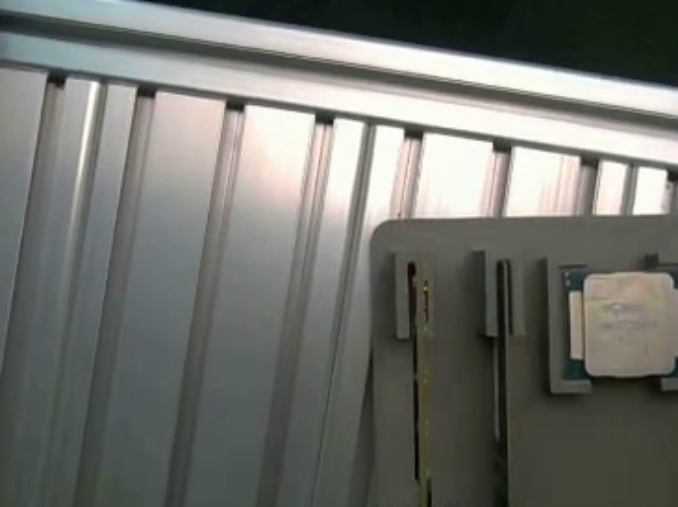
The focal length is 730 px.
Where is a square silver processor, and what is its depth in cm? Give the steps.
Pixel: (627, 315)
Opposite edges: (627, 272), (627, 376)
Apparent size = 376 - 272 = 104 px
True size ≈ 4.3 cm
Depth = focal length · true size / apparent size = 730 · 4.3 / 104 = 30.2 cm
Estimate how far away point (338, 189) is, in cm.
32.3
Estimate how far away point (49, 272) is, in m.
0.318
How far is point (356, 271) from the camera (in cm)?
32.1
